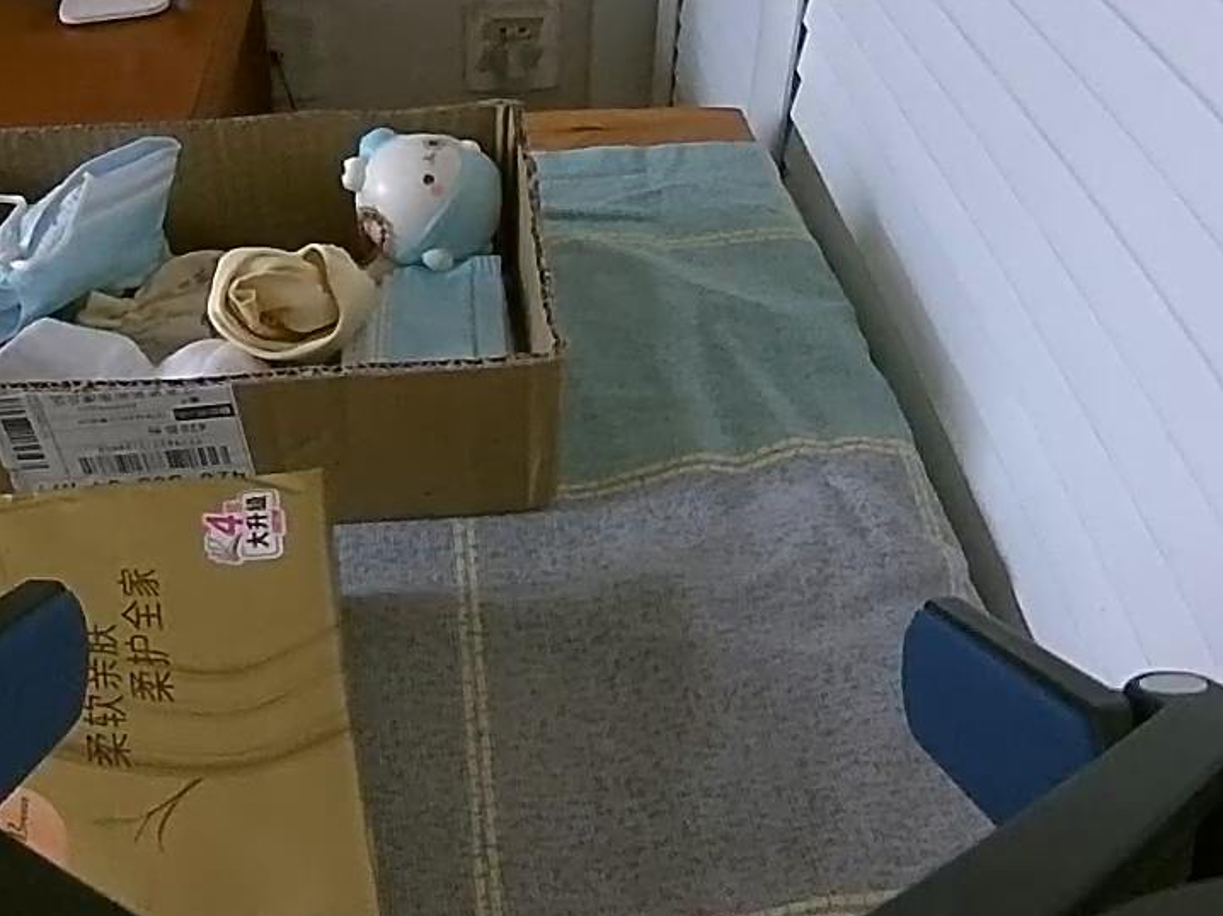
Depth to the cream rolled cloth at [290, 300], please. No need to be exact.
about 15 in
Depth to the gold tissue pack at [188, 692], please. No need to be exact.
about 10 in
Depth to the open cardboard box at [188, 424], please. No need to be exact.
about 14 in
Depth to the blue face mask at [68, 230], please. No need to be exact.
about 15 in
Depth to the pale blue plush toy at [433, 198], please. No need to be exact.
about 16 in
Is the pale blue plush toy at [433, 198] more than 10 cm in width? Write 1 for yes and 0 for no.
0
